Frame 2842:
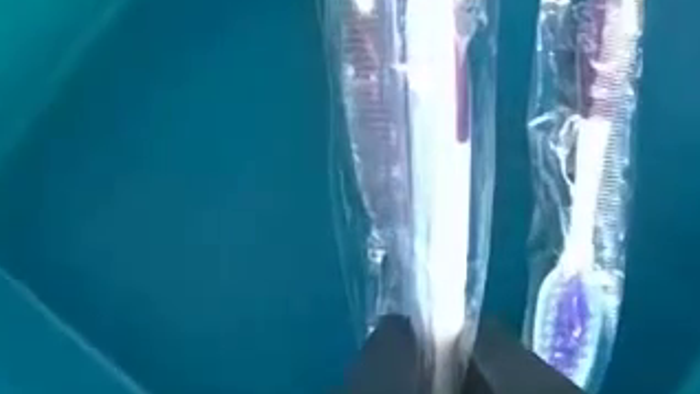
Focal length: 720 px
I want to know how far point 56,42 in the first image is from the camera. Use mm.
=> 176 mm
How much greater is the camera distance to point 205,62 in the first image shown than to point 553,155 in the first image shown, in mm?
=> 24 mm
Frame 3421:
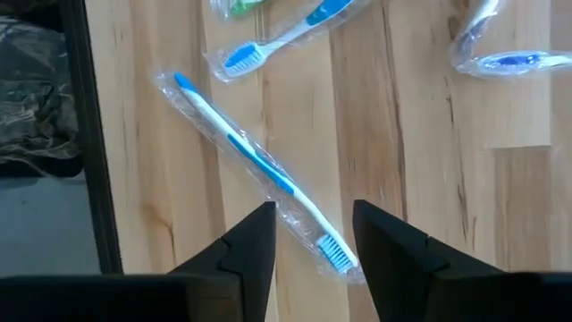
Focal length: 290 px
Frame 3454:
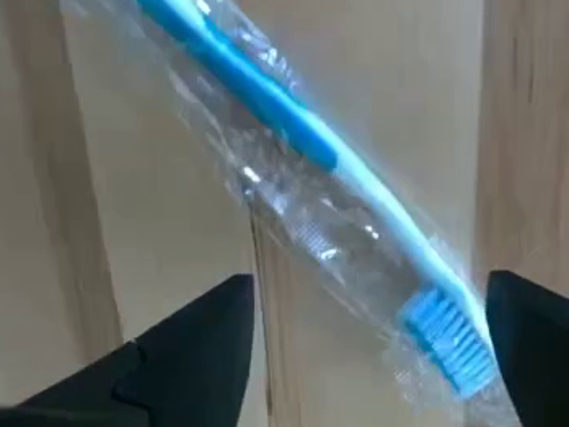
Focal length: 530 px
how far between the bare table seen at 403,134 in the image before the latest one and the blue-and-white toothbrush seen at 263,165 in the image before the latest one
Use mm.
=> 92 mm
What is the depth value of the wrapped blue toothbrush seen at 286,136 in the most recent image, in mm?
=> 104 mm
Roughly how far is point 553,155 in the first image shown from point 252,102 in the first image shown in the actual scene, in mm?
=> 72 mm
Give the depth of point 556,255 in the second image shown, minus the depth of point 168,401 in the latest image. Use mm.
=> 107 mm
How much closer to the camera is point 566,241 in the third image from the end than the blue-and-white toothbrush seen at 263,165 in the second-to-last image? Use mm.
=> 49 mm
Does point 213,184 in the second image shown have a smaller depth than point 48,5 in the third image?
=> no
